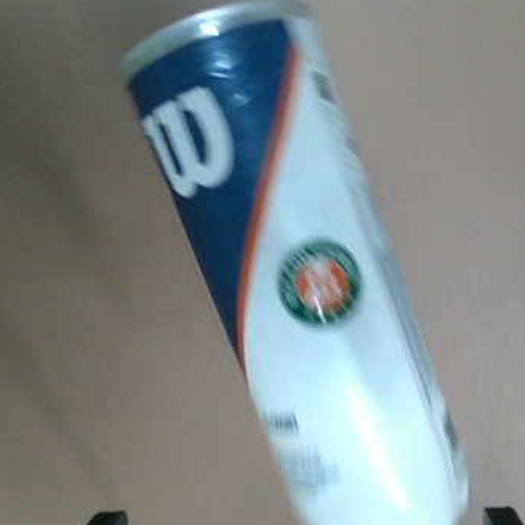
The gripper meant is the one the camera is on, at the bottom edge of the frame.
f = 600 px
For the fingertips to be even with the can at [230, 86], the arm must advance 3 cm.
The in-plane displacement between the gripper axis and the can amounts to 2 cm left and 12 cm up.
